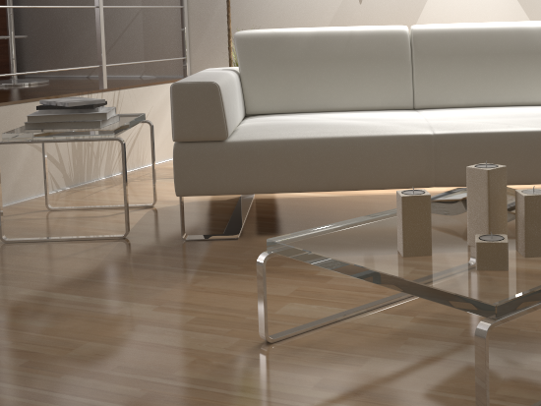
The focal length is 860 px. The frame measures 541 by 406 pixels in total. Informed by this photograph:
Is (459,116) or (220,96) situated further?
(459,116)

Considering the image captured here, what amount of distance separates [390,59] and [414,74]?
11 centimetres

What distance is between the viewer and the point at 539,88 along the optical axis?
3418 millimetres

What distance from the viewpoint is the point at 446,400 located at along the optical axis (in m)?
1.78

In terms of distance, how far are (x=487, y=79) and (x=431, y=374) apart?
1829 millimetres

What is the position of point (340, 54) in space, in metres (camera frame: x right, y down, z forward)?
(0.29, -0.60, 3.47)

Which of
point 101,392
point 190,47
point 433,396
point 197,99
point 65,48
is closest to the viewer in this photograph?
point 433,396

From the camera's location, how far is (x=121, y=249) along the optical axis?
3.09 meters

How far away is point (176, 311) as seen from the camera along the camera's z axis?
242 centimetres

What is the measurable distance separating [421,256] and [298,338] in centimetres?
43

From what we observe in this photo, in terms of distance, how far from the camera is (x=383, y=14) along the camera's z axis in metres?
4.46

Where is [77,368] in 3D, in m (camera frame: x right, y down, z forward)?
(-0.43, 0.37, 2.07)

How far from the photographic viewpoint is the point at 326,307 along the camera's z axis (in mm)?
2375

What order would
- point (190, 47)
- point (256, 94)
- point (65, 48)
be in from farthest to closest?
point (65, 48) > point (190, 47) > point (256, 94)

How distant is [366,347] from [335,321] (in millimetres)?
192

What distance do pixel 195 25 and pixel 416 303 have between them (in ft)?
10.1

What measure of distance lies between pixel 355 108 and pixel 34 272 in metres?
1.39

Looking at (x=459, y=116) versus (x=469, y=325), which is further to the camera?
(x=459, y=116)

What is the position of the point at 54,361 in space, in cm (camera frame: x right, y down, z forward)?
(-50, 36, 212)

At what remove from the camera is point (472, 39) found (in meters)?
3.44

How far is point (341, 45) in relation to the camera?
3.48m

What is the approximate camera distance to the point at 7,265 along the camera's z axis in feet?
9.69

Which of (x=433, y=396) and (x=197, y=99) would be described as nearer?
(x=433, y=396)
